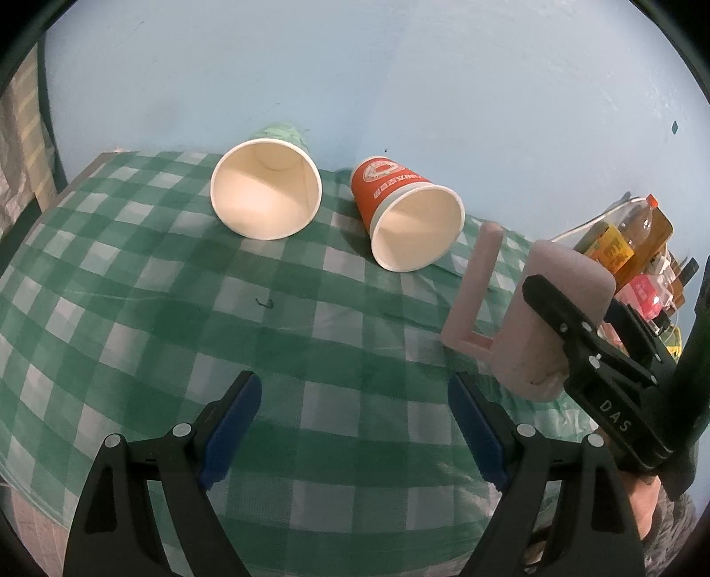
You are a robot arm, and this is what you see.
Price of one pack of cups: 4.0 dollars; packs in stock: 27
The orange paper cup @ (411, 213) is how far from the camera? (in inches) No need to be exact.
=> 10 in
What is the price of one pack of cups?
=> One pack of cups costs 4.0 dollars.
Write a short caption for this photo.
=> Gripper over a table with paper cups
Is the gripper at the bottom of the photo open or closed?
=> It is open.
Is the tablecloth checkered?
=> Yes, the tablecloth has a green and white checkered pattern.
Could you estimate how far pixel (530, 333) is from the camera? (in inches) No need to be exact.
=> 6 in
